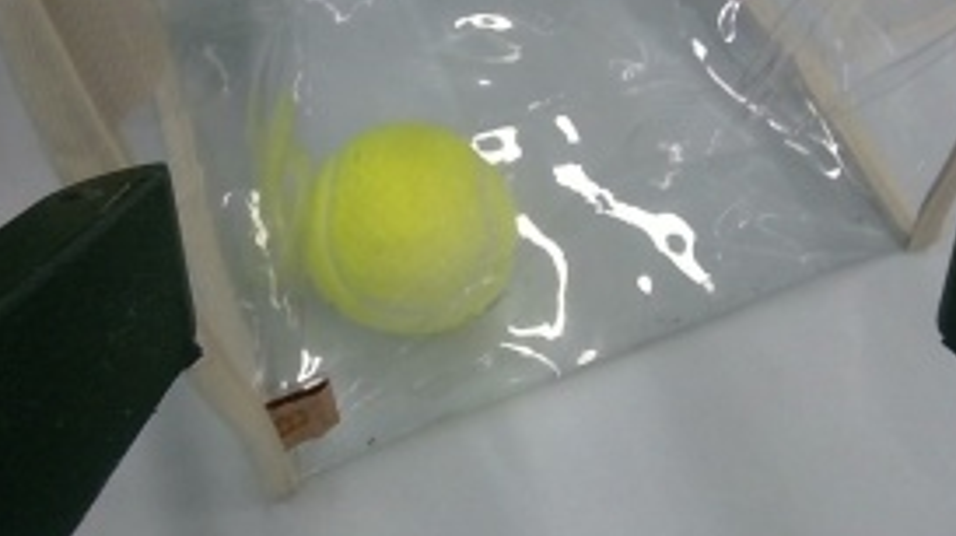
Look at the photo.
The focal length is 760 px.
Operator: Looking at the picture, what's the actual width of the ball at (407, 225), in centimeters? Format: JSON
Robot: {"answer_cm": 6.5}
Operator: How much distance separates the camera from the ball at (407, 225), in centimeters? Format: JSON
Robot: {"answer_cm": 21.4}
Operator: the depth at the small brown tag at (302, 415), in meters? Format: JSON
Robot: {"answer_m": 0.204}
